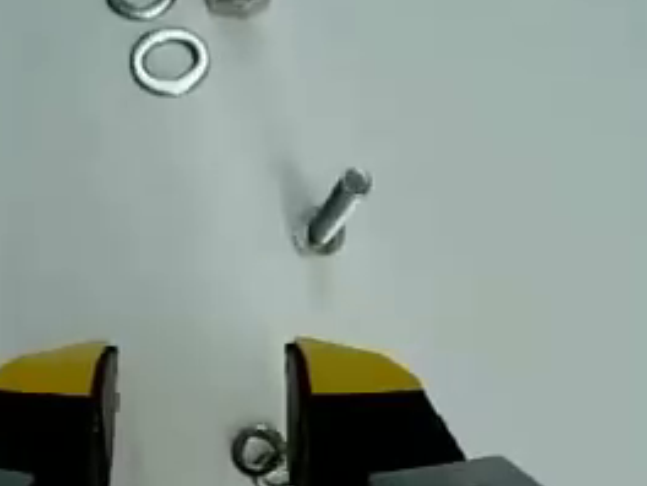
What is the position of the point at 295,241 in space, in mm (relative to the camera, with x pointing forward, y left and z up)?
(208, 11, 1)

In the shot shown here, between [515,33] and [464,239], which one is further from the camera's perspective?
[515,33]

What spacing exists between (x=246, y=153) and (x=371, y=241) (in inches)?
2.51

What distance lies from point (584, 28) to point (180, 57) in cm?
24.8

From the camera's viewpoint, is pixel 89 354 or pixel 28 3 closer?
pixel 89 354

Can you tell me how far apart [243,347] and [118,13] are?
6.45 inches

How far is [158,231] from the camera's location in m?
0.196

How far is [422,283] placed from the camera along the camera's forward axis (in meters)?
0.215

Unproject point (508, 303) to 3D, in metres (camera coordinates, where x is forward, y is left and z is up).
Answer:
(0.222, -0.083, -0.030)

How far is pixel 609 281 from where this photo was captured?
0.237m

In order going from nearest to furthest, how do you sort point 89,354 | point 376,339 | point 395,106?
point 89,354
point 376,339
point 395,106

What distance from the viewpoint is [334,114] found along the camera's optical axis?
225 mm

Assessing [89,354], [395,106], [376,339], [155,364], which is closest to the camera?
[89,354]

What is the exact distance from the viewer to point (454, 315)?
0.705ft

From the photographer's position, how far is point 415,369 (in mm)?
206

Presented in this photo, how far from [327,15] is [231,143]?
0.085m

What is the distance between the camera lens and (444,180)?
0.751 feet

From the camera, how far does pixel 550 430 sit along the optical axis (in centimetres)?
21.3

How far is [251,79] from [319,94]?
0.104 feet

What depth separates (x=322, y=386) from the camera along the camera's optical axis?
3.87 inches

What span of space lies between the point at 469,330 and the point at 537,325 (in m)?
0.037

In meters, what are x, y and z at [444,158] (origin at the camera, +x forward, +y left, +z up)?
(0.232, -0.056, 0.036)

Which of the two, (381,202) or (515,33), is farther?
(515,33)
